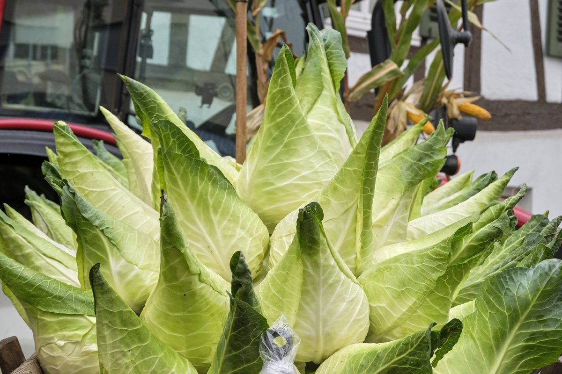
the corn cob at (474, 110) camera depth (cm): 254.2
